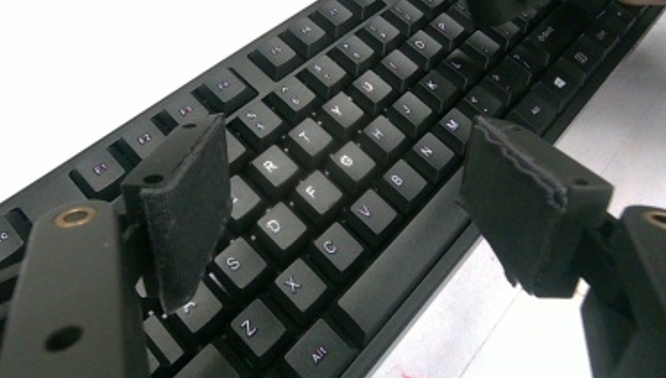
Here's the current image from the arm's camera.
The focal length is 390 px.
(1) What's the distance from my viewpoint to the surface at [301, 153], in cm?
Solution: 15.1 cm
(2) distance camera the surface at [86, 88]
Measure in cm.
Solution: 17.3 cm
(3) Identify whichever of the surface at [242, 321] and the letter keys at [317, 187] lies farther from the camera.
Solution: the letter keys at [317, 187]
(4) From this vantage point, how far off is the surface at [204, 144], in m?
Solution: 0.092 m
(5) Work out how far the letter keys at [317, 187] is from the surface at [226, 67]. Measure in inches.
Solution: 2.7 in
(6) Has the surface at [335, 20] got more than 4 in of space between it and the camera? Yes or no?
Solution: yes
